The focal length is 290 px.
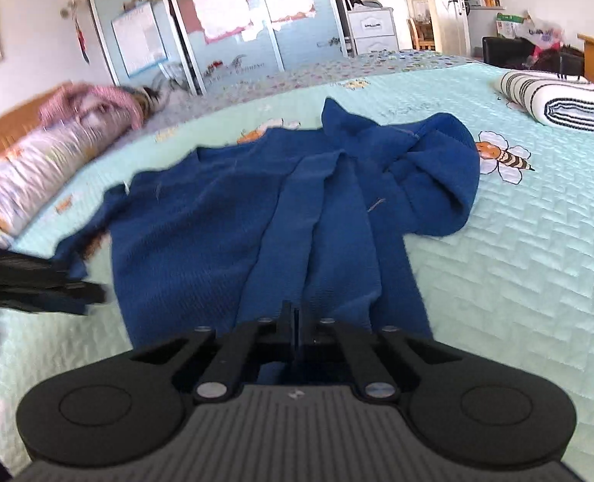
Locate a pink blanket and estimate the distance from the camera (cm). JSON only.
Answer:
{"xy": [86, 103], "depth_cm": 87.8}

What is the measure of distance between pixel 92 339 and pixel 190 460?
24.7 cm

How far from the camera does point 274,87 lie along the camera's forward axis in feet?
3.117

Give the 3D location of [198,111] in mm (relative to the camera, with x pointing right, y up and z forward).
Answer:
(-386, 506, 989)

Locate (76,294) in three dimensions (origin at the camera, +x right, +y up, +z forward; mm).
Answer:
(-170, -42, 170)

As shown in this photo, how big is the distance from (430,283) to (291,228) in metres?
0.104

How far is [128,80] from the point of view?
1921 millimetres

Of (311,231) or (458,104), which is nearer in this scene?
(311,231)

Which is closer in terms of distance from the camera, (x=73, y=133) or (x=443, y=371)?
(x=443, y=371)

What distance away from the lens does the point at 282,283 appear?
0.548 feet

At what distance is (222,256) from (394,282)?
12.0cm

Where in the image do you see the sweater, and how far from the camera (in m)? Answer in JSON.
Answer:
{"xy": [227, 227], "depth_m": 0.225}

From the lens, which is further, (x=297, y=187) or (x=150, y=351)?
(x=297, y=187)

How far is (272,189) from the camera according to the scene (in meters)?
0.246

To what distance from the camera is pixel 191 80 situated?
6.642ft

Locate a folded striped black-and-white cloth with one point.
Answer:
(557, 100)

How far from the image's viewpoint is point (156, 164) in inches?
22.40

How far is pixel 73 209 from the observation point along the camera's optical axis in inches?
21.28

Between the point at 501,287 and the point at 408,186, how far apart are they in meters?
0.122

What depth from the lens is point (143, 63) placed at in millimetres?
1850
